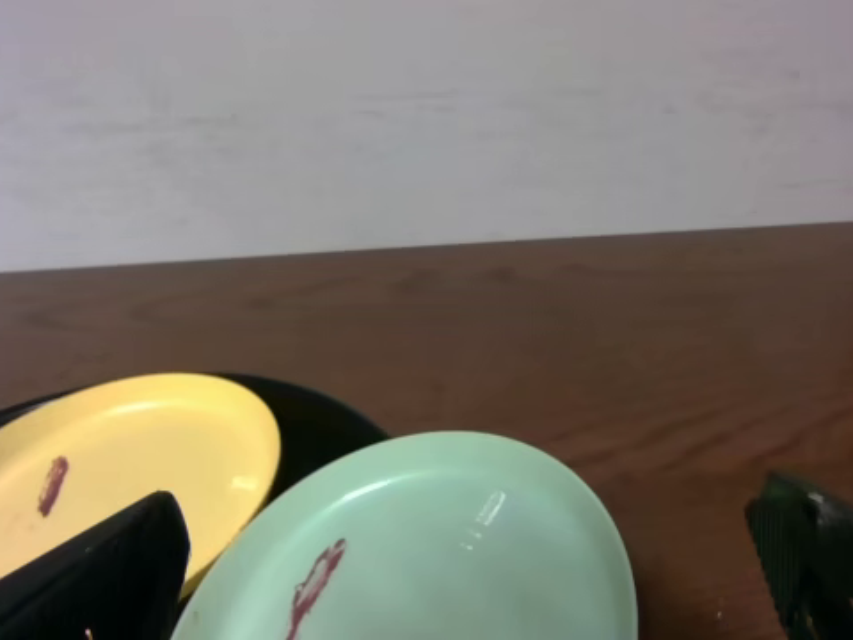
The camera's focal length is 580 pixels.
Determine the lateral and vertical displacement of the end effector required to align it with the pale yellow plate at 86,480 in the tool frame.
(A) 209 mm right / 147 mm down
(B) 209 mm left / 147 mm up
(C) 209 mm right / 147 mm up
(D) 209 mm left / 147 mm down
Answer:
D
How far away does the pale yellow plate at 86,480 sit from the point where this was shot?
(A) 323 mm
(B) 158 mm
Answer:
A
